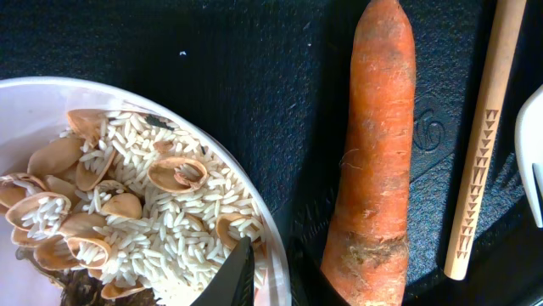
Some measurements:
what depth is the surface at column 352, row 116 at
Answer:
~9.5 cm
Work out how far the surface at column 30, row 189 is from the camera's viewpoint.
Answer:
~8.7 cm
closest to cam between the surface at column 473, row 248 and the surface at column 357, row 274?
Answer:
the surface at column 357, row 274
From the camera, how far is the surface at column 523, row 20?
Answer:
~9.9 cm
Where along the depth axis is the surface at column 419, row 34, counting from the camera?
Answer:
~10.3 cm
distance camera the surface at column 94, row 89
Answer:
~8.6 cm
